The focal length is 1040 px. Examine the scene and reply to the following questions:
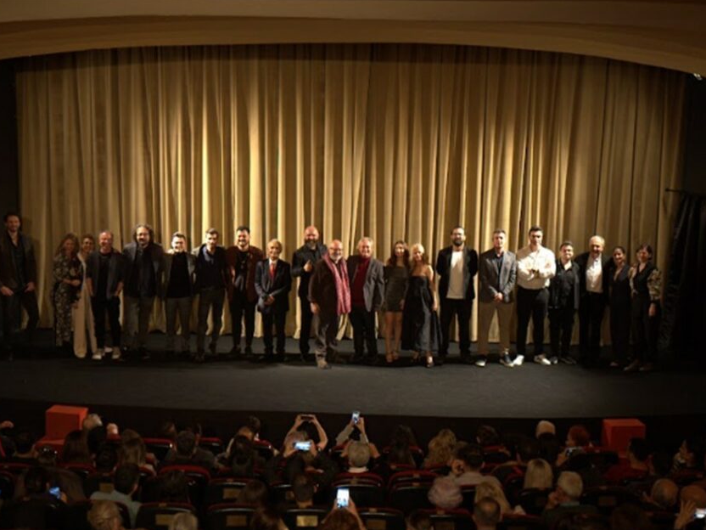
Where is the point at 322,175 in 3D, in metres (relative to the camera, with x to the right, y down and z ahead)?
(-0.37, -1.09, 12.69)

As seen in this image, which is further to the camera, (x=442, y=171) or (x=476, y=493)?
(x=442, y=171)

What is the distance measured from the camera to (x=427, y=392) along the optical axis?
10.4 meters

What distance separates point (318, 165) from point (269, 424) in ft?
13.5

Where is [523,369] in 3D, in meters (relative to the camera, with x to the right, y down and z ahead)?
(1.86, 1.13, 11.40)

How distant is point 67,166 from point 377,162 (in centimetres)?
385

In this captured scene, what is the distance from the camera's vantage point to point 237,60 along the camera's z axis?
1248 cm

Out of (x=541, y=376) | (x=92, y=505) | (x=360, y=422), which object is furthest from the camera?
(x=541, y=376)

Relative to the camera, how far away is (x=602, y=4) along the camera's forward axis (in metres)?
8.31

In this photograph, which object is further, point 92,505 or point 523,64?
point 523,64

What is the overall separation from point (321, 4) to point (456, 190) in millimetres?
4530

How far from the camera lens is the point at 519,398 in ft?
33.8

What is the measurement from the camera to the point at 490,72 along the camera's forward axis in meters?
12.3

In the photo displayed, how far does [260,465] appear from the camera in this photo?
7.56 metres

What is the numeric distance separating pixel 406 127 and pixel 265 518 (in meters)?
7.42

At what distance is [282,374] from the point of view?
1100cm

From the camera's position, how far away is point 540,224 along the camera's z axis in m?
12.6

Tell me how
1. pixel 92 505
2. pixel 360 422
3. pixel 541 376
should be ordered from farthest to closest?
pixel 541 376 → pixel 360 422 → pixel 92 505

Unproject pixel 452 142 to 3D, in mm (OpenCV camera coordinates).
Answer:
(1200, -1476, 12536)

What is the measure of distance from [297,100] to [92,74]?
8.32 feet

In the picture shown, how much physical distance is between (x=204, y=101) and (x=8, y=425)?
4.91m

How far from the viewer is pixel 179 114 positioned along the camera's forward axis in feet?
41.3
